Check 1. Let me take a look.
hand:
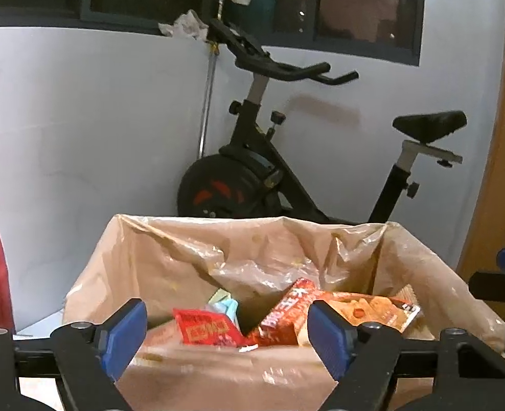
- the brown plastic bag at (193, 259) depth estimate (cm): 37.2
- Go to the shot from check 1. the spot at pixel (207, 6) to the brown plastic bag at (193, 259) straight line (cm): 164.8
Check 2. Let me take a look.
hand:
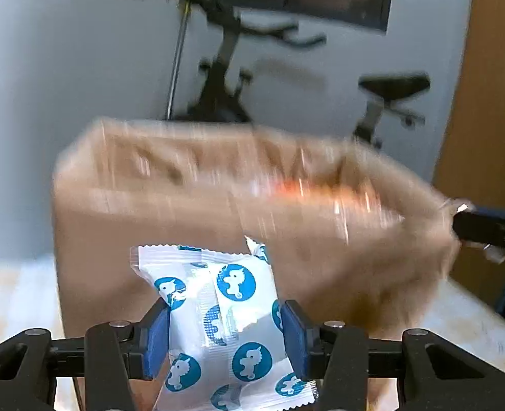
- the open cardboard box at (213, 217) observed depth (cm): 21.4
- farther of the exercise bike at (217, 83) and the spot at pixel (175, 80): spot at pixel (175, 80)
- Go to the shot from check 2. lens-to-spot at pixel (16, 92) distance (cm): 97.7
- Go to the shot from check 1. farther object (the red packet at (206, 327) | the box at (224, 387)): red packet
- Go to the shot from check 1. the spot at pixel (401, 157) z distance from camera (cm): 113.4
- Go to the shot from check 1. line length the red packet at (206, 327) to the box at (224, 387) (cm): 9.3
